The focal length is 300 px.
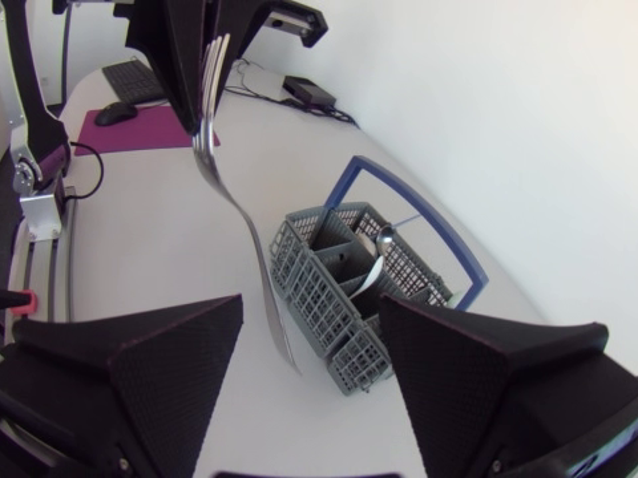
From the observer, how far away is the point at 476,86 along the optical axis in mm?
672

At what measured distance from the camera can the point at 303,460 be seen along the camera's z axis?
0.27m

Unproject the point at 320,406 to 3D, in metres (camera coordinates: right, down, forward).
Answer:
(0.003, 0.202, 0.323)

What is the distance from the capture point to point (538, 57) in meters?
0.50

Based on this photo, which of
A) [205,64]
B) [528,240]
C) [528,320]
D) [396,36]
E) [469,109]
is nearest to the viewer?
[205,64]

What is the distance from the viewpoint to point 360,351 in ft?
0.97

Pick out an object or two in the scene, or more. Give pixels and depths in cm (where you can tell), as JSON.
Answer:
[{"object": "fork", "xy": [213, 170]}, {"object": "basket", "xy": [324, 308], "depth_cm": 33.0}]

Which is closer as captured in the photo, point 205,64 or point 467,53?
point 205,64

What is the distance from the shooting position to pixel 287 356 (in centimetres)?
35.9

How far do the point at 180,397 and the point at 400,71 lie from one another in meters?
1.04

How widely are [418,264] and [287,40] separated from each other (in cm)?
149.3

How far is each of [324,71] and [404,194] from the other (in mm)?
1101

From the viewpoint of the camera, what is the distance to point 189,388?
0.07m

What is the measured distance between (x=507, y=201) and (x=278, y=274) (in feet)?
2.05

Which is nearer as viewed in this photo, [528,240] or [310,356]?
[310,356]

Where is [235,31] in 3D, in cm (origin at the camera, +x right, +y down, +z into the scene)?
(-3.5, -8.8, 10.3)

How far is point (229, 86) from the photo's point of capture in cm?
98.3

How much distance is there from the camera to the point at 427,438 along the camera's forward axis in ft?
0.22
